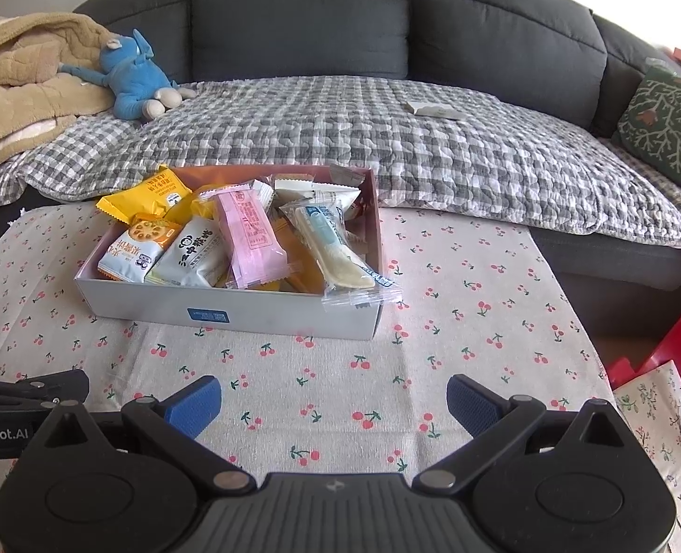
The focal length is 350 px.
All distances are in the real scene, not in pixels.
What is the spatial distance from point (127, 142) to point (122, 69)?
12.93 inches

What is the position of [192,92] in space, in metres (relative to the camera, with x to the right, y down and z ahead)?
(-0.324, -0.414, 0.649)

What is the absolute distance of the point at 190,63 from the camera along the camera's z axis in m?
0.745

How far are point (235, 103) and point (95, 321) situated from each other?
0.478 metres

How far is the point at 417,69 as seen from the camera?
77.3cm

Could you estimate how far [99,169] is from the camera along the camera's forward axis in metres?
0.423

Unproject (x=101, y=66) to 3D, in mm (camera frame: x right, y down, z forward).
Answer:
(-593, -543, 602)

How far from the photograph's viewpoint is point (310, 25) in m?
0.688

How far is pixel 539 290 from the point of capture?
31.3cm

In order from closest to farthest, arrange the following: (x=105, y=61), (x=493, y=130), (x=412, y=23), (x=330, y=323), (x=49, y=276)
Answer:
(x=330, y=323)
(x=49, y=276)
(x=493, y=130)
(x=105, y=61)
(x=412, y=23)

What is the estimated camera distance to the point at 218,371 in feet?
0.757

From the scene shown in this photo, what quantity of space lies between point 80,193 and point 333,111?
396 millimetres

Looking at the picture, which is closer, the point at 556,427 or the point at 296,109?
the point at 556,427

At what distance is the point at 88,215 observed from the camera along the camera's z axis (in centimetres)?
39.1

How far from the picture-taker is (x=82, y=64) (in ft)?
2.082

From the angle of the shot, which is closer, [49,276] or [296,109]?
[49,276]

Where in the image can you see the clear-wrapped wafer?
[336,255]

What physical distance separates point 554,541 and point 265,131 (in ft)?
1.556
